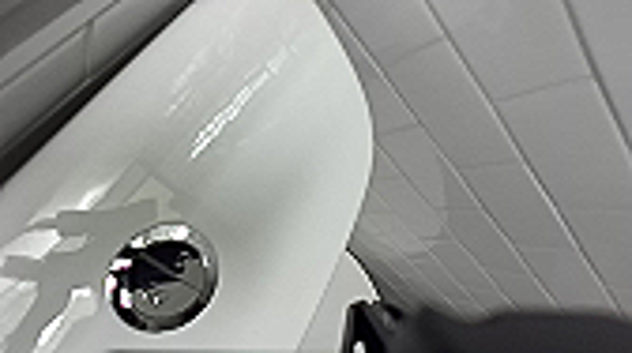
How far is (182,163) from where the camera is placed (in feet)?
0.771

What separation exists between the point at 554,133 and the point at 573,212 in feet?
0.371

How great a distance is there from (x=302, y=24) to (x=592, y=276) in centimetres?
46.3

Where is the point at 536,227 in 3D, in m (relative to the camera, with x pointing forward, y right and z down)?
(0.410, 0.275, 0.051)

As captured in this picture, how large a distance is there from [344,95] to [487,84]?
131 millimetres

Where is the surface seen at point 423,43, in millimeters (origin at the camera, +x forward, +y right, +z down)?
(309, 103, -131)

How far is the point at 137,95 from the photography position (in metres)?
0.218

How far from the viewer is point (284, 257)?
257 millimetres

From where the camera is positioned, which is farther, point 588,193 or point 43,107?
point 588,193

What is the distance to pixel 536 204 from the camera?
0.382 m

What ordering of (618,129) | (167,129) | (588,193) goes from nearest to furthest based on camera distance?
(167,129), (618,129), (588,193)

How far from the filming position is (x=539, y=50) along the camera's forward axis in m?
0.262

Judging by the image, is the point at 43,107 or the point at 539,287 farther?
the point at 539,287

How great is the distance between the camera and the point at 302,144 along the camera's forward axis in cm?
27.7

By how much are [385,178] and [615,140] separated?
0.855 ft

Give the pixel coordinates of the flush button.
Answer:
(163, 276)

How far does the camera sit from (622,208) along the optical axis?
12.86 inches

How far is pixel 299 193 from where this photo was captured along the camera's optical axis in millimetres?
271
